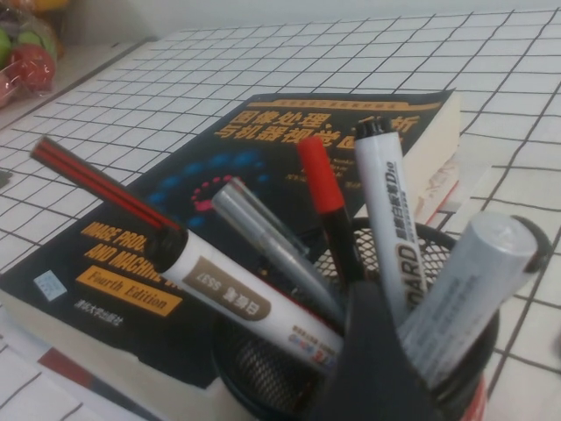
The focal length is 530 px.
What's the camera's distance to the surface at <490, 124>? [centimeters]
Answer: Approximately 43.2 cm
Is the surface at <296, 403> farther from the camera than the surface at <282, 128>? Reply YES or NO.
Answer: NO
From the camera, how far is the surface at <180, 251>? [centimeters]
Answer: Approximately 15.9 cm
What's the as-the-crow-flies distance from the surface at <456, 320> to the surface at <282, 128>? [centimeters]
Answer: Approximately 27.4 cm
camera to the surface at <46, 106> distance pls
[centimeters]
Answer: Approximately 82.1 cm
Depth estimate for the surface at <337, 167>, please. [centimeters]
Answer: Approximately 32.3 cm
How far off is the surface at <456, 320> from whoever took this picture? [centimeters]
Answer: Approximately 13.2 cm
